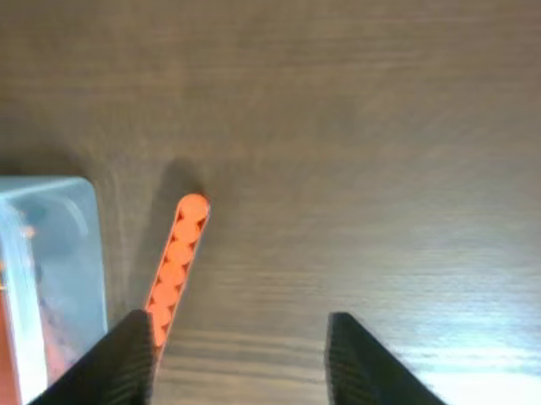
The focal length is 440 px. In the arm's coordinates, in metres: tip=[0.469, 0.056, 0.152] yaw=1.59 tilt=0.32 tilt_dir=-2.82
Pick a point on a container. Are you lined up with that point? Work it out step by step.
Container: pixel (55, 207)
Spot straight below the gripper: (263, 196)
Error right in the image: about -0.120 m
Error up in the image: about -0.009 m
Image right, in the arm's axes = (cos(yaw), sin(yaw)) = (cos(1.59), sin(1.59)) = (-0.019, 1.000)
Image up, in the arm's axes = (-sin(yaw), cos(yaw)) = (-1.000, -0.019)
Move = error right * image right + error up * image up = -0.120 * (-0.019, 1.000) + (-0.009) * (-1.000, -0.019) = (0.011, -0.120) m
Target = tip + move = (0.469, 0.056) + (0.011, -0.120) = (0.480, -0.064) m
Length of the move = sqrt(0.011^2 + (-0.120)^2) = 0.121 m
Lined up (within 0.02 m)? 0.121 >= 0.02, so no
